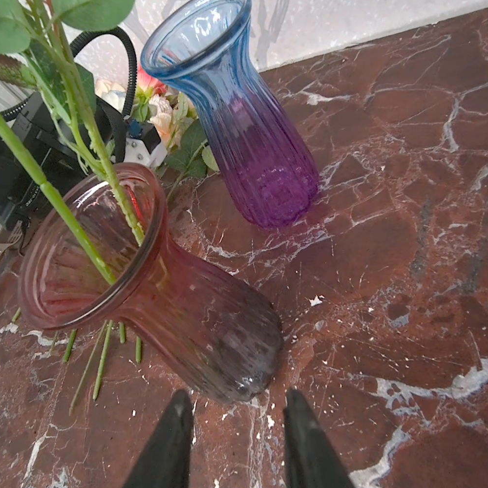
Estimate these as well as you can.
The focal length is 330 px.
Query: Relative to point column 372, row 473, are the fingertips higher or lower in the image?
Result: The fingertips are higher in the image.
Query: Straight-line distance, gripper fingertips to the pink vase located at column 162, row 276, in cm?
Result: I estimate 10.0 cm.
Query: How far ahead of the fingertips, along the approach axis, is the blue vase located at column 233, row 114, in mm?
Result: Estimated 238 mm.
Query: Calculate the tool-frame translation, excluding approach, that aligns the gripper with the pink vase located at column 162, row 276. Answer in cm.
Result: Go 3.7 cm to the left and 2.4 cm down.
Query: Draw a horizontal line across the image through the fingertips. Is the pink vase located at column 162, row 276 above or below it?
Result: In the image, the pink vase located at column 162, row 276 is above the fingertips.
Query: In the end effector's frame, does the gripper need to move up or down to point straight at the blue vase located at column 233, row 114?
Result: Move up.
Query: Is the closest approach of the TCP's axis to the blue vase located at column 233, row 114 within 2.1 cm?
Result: no
